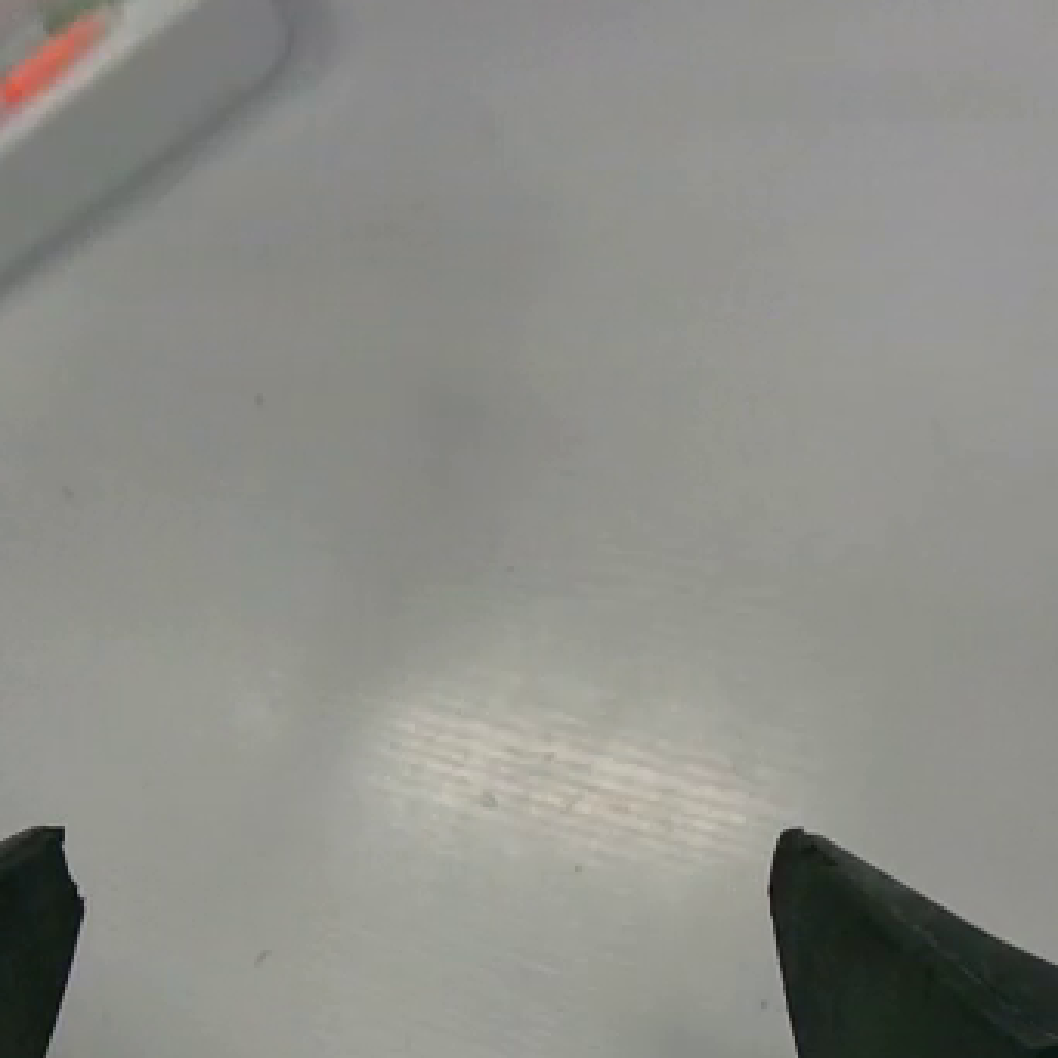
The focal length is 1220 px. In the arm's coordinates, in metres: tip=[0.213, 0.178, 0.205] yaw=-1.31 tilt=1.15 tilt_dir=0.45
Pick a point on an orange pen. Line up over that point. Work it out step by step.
Orange pen: at (72, 41)
Going straight down, the gripper lands at: (722, 938)
Gap right in the picture: about -0.225 m
Gap up in the picture: about 0.333 m
Picture right, in the arm's axes = (cos(yaw), sin(yaw)) = (cos(-1.31), sin(-1.31)) = (0.258, -0.966)
Picture up, in the arm's axes = (-sin(yaw), cos(yaw)) = (0.966, 0.258)
Move = gap right * picture right + gap up * picture up = -0.225 * (0.258, -0.966) + 0.333 * (0.966, 0.258) = (0.264, 0.303) m
Goal = tip + move = (0.213, 0.178) + (0.264, 0.303) = (0.477, 0.481) m
Length of the move = sqrt(0.264^2 + 0.303^2) = 0.402 m
Lined up before moving (within 0.02 m)? 0.402 >= 0.02, so no
